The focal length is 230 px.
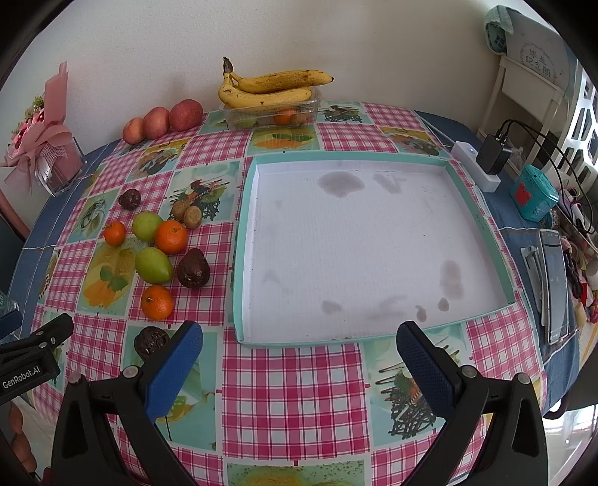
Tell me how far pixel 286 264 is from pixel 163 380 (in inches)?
6.94

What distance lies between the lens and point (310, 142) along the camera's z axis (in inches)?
13.33

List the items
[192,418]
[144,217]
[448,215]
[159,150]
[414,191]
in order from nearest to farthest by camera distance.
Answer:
[192,418] < [144,217] < [448,215] < [414,191] < [159,150]

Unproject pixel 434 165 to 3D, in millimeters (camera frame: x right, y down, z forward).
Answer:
(209, -140, 287)

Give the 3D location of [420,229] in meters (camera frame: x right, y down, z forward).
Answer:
(0.148, -0.033, 0.248)

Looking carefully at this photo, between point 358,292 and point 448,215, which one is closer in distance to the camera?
point 358,292

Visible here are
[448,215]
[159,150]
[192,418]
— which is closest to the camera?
[192,418]

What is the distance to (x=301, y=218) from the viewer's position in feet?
0.856

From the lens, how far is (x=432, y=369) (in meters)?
0.066

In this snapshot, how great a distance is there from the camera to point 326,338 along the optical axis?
193mm

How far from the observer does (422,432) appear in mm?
137

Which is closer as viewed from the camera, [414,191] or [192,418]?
[192,418]

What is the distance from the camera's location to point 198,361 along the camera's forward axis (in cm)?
18.4

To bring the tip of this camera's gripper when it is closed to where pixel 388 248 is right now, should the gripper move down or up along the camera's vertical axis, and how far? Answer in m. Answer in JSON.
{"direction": "up", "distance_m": 0.046}

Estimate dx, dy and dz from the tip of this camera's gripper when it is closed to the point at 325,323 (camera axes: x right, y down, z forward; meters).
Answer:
(0.024, 0.024, 0.071)

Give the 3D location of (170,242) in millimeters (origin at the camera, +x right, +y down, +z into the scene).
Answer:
(-139, -16, 223)

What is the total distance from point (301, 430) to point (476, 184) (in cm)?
44.9

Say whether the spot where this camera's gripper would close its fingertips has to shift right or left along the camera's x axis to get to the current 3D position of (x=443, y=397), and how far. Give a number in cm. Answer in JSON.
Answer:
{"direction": "right", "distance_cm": 4.9}

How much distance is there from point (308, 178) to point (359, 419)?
28.3 centimetres

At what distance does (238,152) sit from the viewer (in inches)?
13.09

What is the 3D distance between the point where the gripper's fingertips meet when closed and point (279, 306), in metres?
0.083

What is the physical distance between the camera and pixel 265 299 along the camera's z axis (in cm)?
21.3

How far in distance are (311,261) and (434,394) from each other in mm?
180

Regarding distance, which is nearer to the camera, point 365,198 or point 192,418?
point 192,418

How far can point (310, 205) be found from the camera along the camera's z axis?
10.66 inches

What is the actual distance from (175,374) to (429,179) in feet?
1.221

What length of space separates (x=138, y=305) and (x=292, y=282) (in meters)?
0.179
